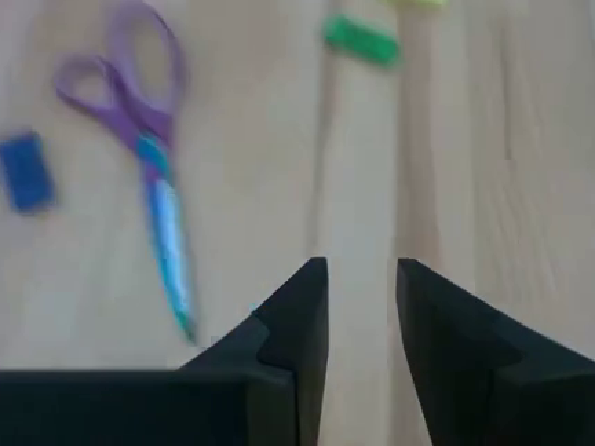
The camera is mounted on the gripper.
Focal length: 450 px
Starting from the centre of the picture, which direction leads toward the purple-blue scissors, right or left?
left
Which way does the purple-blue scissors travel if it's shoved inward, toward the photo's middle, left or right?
right
